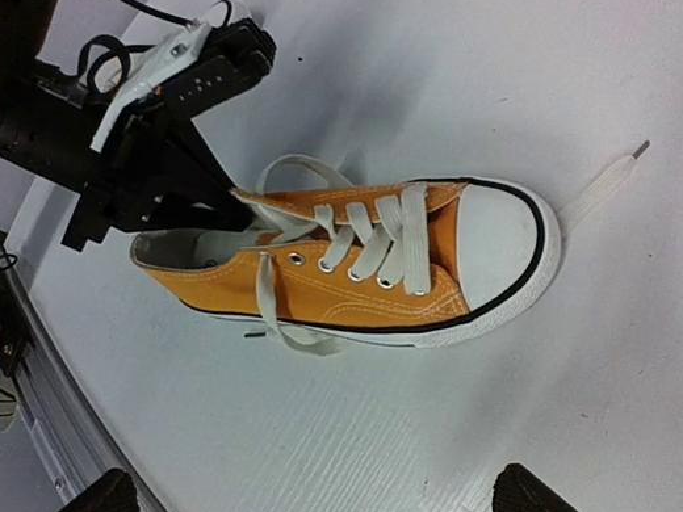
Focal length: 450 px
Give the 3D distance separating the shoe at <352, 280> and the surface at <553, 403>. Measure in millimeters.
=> 122
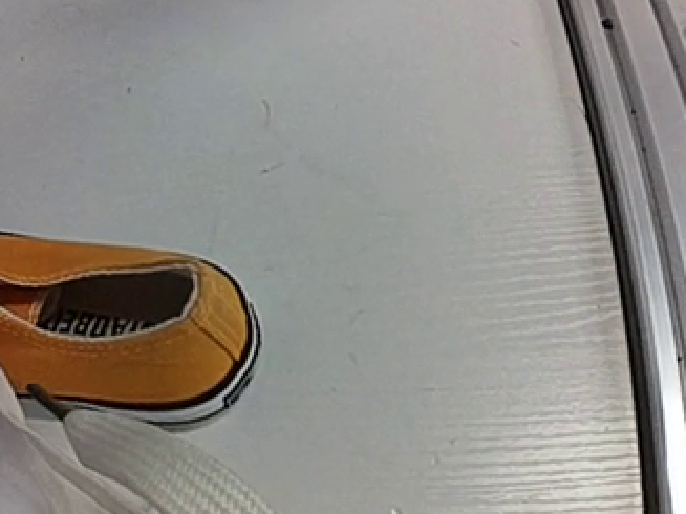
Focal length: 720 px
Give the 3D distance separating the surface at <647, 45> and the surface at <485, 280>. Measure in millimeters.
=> 145
